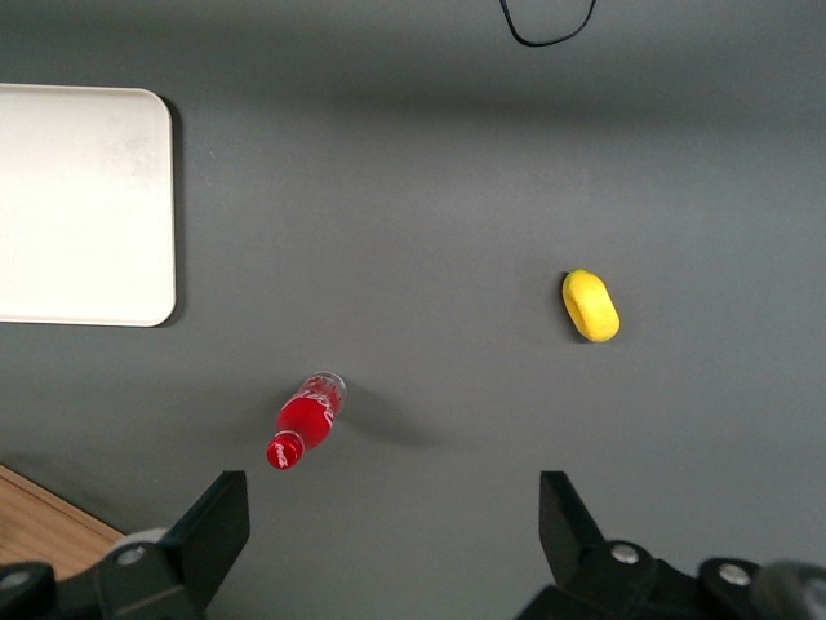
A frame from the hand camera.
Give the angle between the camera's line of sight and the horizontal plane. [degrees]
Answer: 83
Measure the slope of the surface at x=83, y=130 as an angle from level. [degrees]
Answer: 0
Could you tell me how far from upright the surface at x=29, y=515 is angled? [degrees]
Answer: 7
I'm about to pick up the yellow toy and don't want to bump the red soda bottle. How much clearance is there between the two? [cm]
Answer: 27.0
